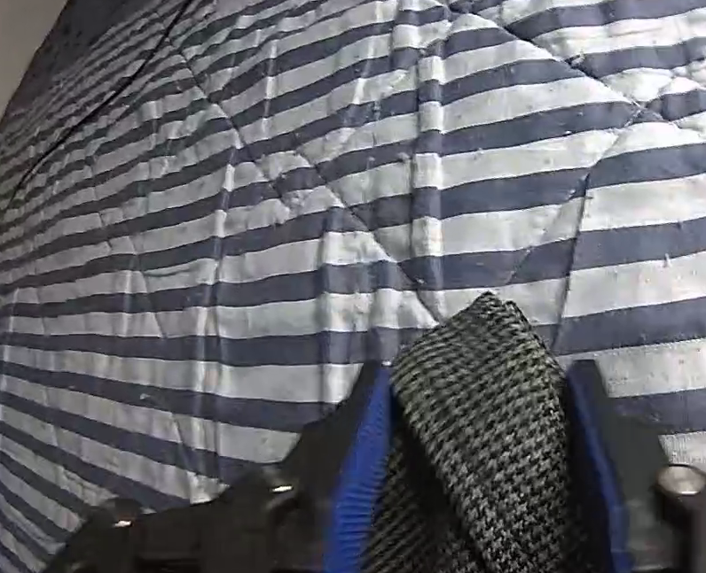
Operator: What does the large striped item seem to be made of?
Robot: Fabric
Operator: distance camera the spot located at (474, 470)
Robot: 10.8 cm
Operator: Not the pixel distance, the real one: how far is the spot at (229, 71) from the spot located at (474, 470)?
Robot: 26.8 cm
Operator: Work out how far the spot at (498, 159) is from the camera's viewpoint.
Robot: 17.0 cm
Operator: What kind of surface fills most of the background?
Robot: A striped, quilted fabric
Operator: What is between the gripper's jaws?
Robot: A black-and-grey houndstooth-patterned cloth
